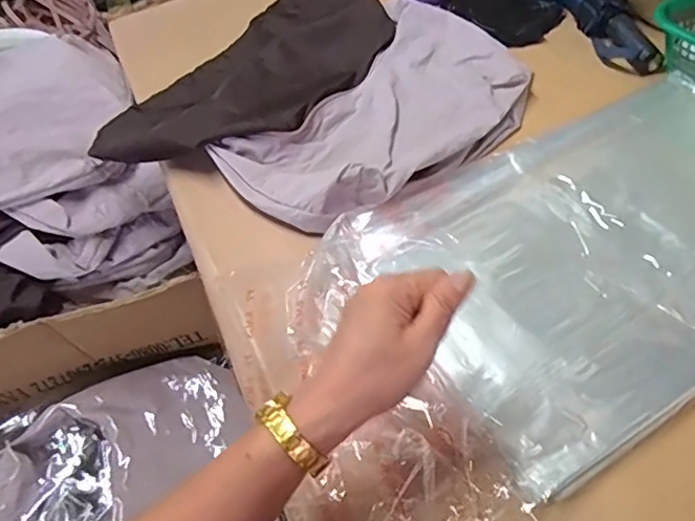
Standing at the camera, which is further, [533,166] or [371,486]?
[533,166]

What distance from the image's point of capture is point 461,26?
751mm

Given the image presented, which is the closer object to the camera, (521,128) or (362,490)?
(362,490)

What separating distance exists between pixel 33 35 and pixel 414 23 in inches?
26.72

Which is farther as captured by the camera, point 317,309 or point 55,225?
point 55,225

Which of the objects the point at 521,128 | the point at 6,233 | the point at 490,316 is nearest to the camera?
the point at 490,316

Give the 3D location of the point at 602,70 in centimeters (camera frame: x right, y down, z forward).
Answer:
(32.5, -24.2, 71.2)

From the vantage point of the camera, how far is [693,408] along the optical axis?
1.391 feet

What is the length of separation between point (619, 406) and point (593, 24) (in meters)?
0.544

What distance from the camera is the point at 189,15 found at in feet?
3.659

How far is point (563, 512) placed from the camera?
389mm

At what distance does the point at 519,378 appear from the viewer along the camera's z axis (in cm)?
43.9

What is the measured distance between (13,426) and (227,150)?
0.473 meters

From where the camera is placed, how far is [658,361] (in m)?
0.433

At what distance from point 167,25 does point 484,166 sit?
78.0 centimetres

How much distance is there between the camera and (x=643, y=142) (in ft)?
1.882

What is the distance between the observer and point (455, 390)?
0.441 m

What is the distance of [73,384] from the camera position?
0.907 metres

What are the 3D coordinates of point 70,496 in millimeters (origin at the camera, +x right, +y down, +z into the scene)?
(-341, 291, 779)

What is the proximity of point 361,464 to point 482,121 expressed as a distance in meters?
0.383

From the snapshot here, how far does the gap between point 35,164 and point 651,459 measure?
0.827 m

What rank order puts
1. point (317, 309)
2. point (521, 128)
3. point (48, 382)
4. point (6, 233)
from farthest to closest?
point (48, 382) > point (6, 233) > point (521, 128) > point (317, 309)

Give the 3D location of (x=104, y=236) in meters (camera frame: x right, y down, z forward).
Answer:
(-0.324, -0.034, 0.814)
